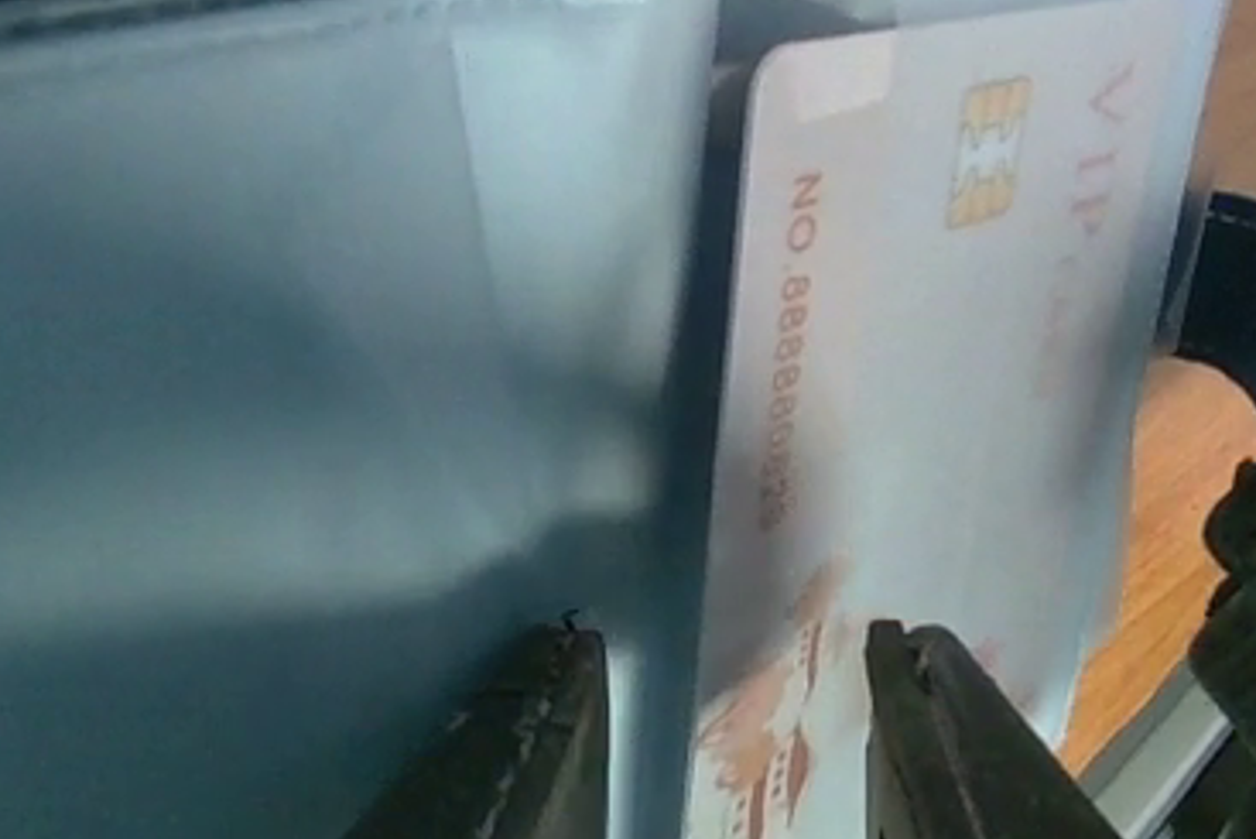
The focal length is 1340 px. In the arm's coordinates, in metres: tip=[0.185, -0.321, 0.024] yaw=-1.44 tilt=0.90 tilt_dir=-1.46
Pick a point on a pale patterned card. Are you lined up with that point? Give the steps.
Pale patterned card: pixel (949, 176)
Where the gripper would land if lowered straight down: (715, 687)
Gap right in the image ≈ 0.025 m
Gap up in the image ≈ 0.032 m
Image right, in the arm's axes = (cos(yaw), sin(yaw)) = (cos(-1.44), sin(-1.44)) = (0.130, -0.991)
Image up, in the arm's axes = (-sin(yaw), cos(yaw)) = (0.991, 0.130)
Move = gap right · image right + gap up · image up = 0.025 · (0.130, -0.991) + 0.032 · (0.991, 0.130) = (0.035, -0.021) m
Target = tip + move = (0.185, -0.321) + (0.035, -0.021) = (0.220, -0.342) m
Distance to move = √(0.035² + (-0.021)²) = 0.041 m
Lined up (within 0.02 m)? 0.041 ≥ 0.02, so no
